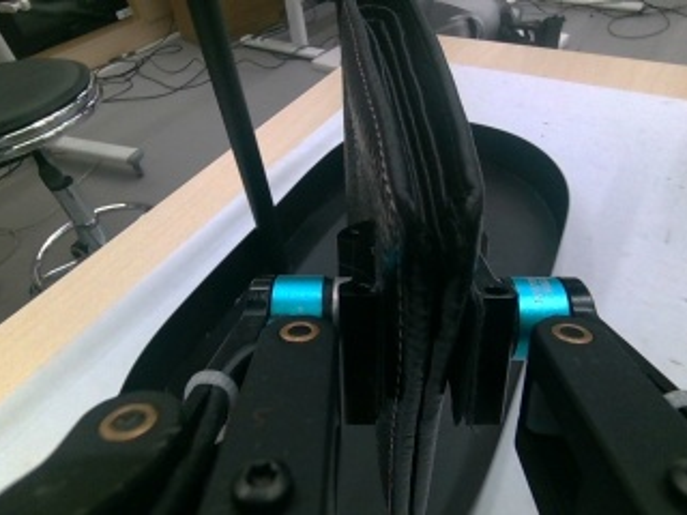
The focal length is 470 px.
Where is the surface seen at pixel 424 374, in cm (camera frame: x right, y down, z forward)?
(1.5, 2.1, 8.5)

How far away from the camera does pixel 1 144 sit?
2.476 feet

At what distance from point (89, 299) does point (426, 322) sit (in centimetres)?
27.2

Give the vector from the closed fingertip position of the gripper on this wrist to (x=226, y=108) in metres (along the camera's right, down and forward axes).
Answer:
(-0.066, -0.072, 0.091)

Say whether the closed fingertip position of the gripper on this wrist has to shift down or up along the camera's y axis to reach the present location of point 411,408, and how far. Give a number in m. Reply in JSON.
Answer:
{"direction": "down", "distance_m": 0.022}

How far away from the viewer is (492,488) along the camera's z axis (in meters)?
0.180

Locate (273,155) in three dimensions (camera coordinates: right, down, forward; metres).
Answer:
(-0.058, -0.086, 0.397)

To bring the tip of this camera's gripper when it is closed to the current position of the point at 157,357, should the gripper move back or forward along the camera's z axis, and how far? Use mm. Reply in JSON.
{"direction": "forward", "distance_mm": 101}

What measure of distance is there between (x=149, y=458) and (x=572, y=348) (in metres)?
0.061

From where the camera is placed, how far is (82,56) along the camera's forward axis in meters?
2.200

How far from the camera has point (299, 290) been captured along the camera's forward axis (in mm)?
93

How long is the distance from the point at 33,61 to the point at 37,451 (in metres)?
0.966

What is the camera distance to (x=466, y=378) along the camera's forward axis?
87 mm

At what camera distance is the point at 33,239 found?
1.382 metres

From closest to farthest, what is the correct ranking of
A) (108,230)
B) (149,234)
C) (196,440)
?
1. (196,440)
2. (149,234)
3. (108,230)

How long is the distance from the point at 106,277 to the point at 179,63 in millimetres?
2196

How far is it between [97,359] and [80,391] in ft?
0.061

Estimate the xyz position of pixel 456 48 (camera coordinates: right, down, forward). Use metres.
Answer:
(0.126, -0.235, 0.514)

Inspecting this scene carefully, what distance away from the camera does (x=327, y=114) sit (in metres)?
0.424

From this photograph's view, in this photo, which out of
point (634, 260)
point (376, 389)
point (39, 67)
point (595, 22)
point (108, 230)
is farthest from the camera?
point (595, 22)

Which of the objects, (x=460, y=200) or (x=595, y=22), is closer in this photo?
(x=460, y=200)

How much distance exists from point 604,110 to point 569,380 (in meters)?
0.378

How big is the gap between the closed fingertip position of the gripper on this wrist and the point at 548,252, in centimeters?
18.1

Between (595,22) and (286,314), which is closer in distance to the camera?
(286,314)

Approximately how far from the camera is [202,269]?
0.964ft

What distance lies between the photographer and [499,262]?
26.2 cm

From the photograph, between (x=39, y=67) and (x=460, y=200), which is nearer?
(x=460, y=200)
